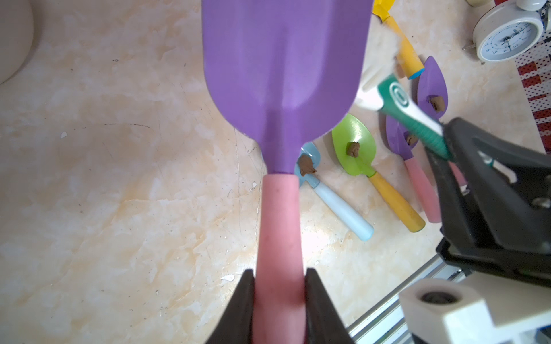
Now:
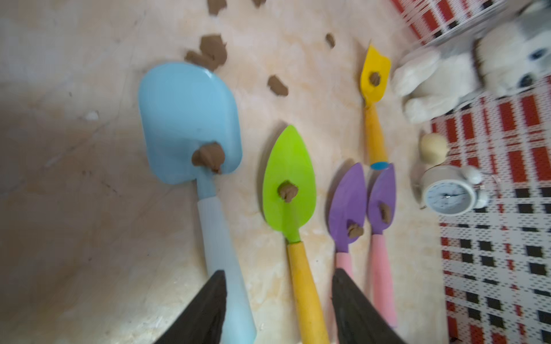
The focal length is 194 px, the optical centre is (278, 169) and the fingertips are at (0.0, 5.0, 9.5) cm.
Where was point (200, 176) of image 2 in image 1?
[308, 178]
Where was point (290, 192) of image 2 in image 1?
[355, 150]
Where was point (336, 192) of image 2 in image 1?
[386, 123]
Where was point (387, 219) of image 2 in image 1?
[440, 108]
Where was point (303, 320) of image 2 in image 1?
[396, 210]
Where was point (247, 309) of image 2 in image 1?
[362, 219]
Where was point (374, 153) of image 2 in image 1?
[408, 66]
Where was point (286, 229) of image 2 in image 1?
[363, 170]
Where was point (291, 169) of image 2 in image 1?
[349, 134]
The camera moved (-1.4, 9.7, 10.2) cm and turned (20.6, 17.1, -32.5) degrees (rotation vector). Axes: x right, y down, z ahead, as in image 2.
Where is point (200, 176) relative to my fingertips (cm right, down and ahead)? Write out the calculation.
Match in image 1: (308, 178)
Lens distortion: small
Without the rotation = (308, 178) rotated by (-20.6, -17.1, 32.5) degrees = (221, 249)
Parallax in y = 249 - 176 = 73 px
Pixels from centre = 249 - 169 = 80 px
Depth = (focal length · move down - pixels from centre · move ahead) / parallax = (194 · 9.7 - 80 · 10.2) / 73 = (1881.8 - 816) / 73 = 1065.8 / 73 = 14.6 cm
Right of the camera = (x - centre x) · depth / focal length = (200 - 278) · 14.6 / 194 = -5.9 cm
Down from the camera = (y - centre y) · depth / focal length = (176 - 169) · 14.6 / 194 = 0.5 cm
From the fingertips = (right, down, depth) - fingertips = (-5.9, 0.5, 14.6) - (0.0, 5.0, 9.5) = (-5.9, -4.5, 5.1) cm
Is that point where the fingertips would close? no
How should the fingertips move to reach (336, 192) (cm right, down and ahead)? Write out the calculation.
Match in image 1: (386, 123)
Lens distortion: small, but non-square pixels can throw off triangulation
Estimated depth ≈ 24.1 cm
Right of the camera ≈ 7.2 cm
Down from the camera ≈ 2.7 cm
From the fingertips = (right, down, depth) - fingertips = (7.2, 2.7, 24.1) - (0.0, 5.0, 9.5) = (7.2, -2.3, 14.6) cm
Is that point where the fingertips would close? no
